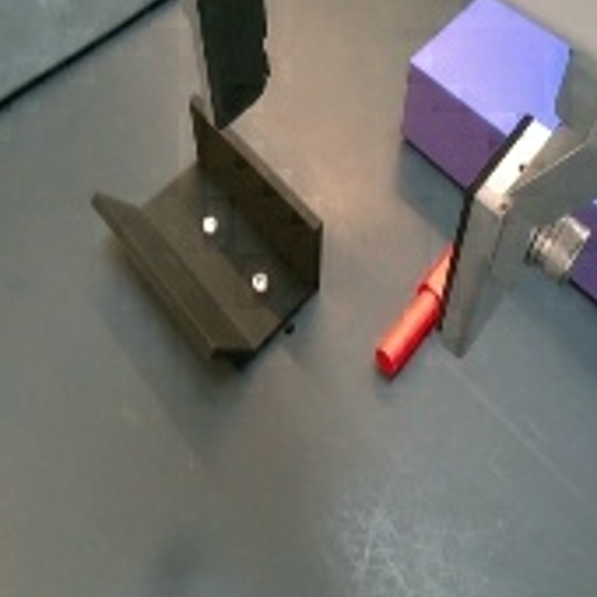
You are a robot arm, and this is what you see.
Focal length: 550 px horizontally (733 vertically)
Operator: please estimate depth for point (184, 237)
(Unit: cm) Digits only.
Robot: 36.9
